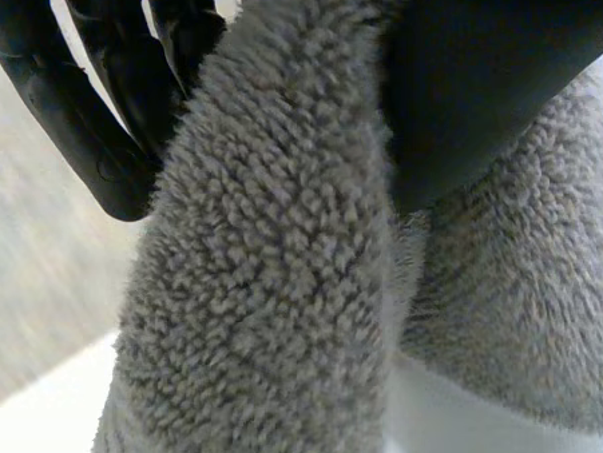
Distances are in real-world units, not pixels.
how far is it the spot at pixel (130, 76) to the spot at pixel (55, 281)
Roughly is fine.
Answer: 521 mm
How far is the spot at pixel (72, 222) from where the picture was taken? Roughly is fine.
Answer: 563 mm
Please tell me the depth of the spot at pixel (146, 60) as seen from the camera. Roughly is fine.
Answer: 122 mm
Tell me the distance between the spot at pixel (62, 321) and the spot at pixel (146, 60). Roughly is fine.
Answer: 546 mm
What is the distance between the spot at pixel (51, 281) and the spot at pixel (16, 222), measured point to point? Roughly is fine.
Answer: 78 mm
